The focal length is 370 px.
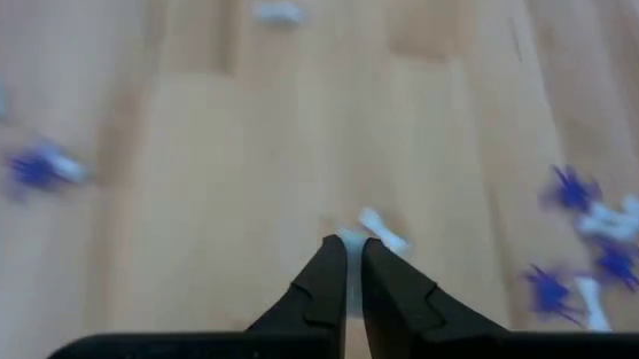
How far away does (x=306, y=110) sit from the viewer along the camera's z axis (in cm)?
19.9

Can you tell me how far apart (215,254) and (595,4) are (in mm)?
273

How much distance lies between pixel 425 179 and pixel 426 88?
0.176 ft

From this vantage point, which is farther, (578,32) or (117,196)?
(578,32)

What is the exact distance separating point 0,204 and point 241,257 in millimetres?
116

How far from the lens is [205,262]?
17.0cm

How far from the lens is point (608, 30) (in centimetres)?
22.9

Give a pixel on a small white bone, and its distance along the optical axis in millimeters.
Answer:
(382, 229), 179 millimeters

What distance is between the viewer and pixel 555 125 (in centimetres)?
20.5

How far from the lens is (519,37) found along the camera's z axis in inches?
8.77

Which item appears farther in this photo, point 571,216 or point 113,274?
point 571,216

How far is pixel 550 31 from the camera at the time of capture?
22.6 cm

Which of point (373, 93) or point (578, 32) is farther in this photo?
point (578, 32)

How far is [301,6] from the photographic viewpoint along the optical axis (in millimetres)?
221

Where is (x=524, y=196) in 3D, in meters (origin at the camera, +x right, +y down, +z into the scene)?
(0.105, 0.009, 0.190)

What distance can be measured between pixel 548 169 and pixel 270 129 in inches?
5.84

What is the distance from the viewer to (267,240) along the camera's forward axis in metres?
0.175

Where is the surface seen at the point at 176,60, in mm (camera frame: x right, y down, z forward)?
(-78, -65, 204)
